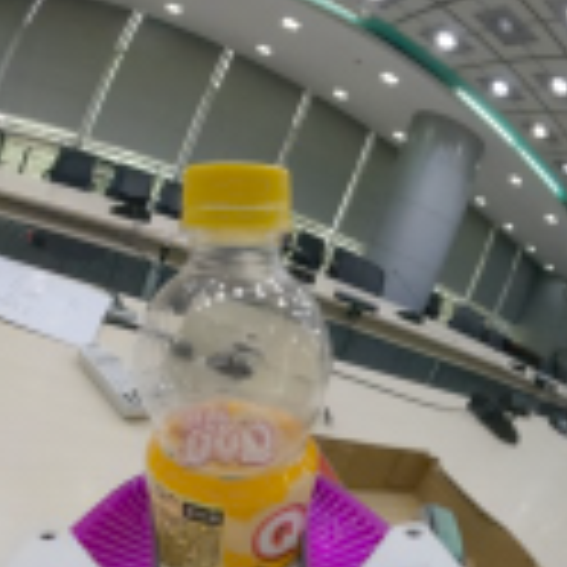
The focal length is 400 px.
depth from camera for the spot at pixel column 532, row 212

5875 millimetres

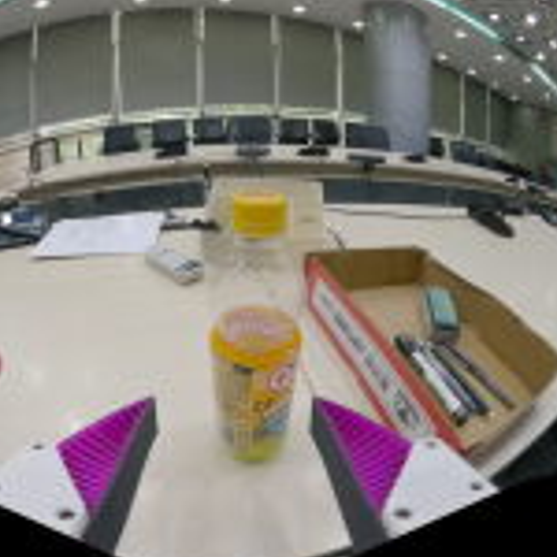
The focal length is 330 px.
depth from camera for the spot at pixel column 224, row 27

4211 millimetres

